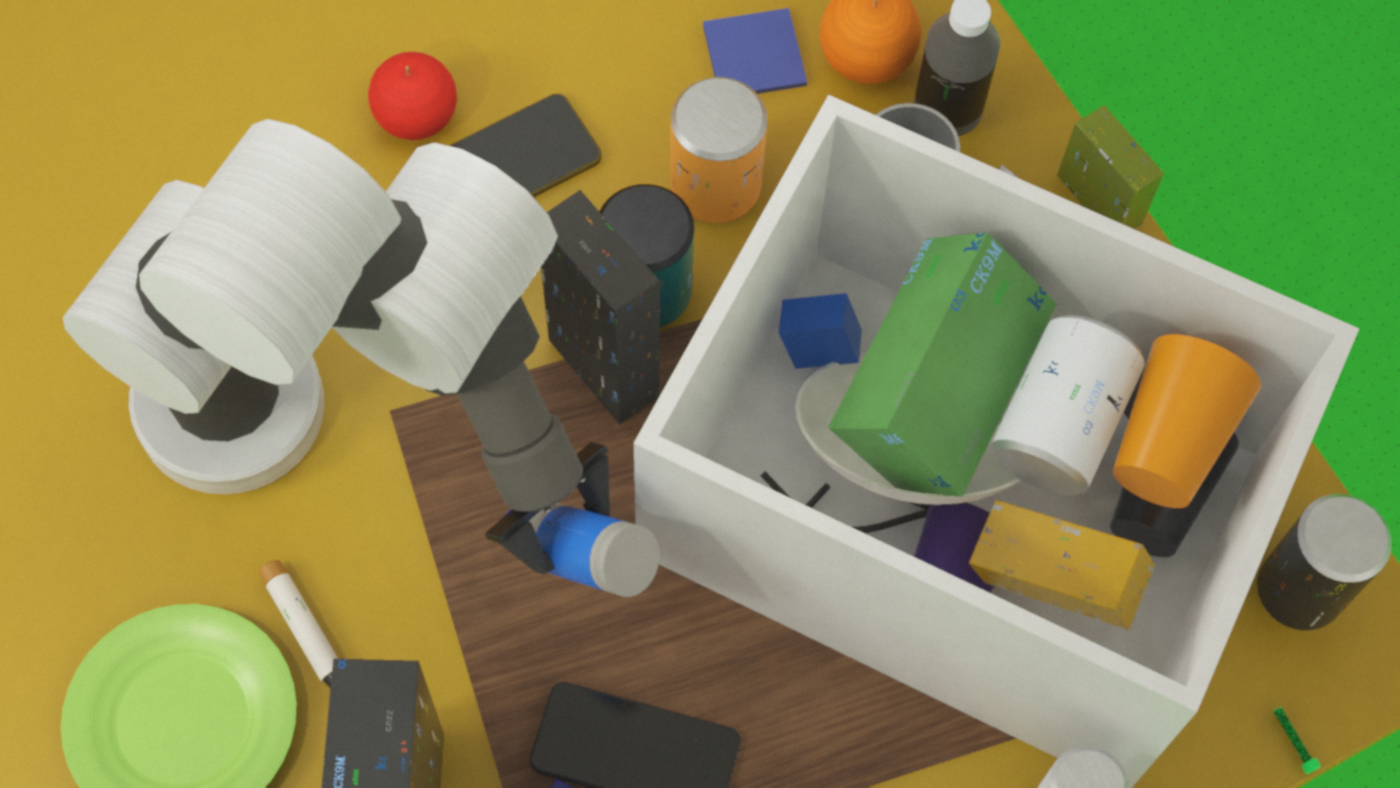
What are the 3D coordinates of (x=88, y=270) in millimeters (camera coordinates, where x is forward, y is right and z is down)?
(1735, -485, -98)

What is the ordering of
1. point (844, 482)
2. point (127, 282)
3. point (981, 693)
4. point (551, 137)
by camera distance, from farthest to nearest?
point (551, 137) → point (844, 482) → point (981, 693) → point (127, 282)

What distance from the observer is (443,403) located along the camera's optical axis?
5.556 feet

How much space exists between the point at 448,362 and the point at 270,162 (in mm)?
166

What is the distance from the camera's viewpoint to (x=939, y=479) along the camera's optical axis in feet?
5.006

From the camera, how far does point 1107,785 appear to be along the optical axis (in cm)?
145.0

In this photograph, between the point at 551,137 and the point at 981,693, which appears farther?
the point at 551,137

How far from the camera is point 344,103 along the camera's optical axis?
180.0cm

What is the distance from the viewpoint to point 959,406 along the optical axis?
1.533m

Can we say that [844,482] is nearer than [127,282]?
No

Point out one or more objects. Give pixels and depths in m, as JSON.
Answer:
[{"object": "phone", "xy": [629, 743], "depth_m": 1.581}, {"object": "bottle", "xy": [597, 549], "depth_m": 1.461}]

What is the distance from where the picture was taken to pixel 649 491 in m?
1.514

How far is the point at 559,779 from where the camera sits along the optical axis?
1.577 meters

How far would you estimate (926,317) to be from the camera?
1.539 meters

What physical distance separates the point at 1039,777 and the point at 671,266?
461 mm

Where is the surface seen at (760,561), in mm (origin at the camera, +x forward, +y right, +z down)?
(1530, 42, 117)

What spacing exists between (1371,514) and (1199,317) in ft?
0.602

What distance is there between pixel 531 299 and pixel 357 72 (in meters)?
0.256
